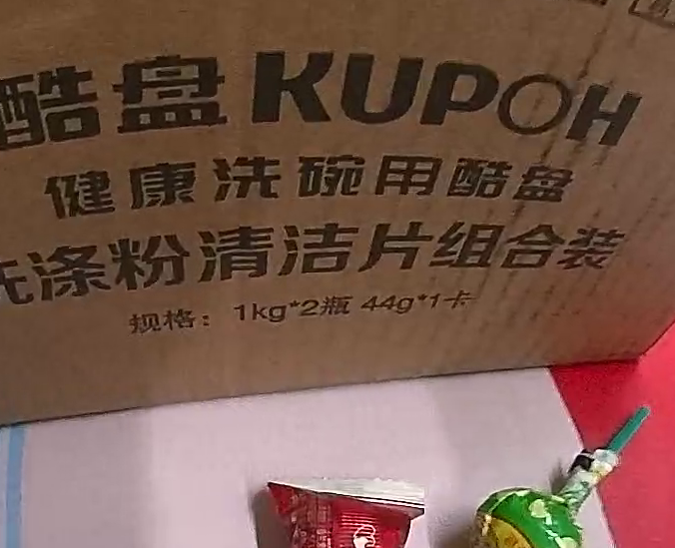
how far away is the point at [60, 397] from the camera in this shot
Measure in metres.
0.131 m.
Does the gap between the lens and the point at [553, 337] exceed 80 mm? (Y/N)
Y.
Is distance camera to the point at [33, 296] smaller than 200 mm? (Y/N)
Y.
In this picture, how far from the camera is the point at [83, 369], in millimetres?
124 mm.
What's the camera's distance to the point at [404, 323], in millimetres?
137 mm.
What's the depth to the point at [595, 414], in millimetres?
161 mm.
